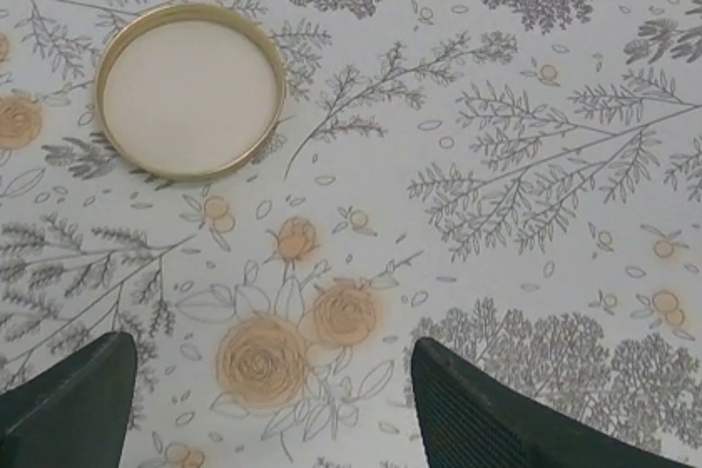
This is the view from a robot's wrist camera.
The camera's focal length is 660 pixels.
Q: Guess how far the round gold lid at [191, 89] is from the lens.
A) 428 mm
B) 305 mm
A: B)
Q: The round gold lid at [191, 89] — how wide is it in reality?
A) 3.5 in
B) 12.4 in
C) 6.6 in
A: A)
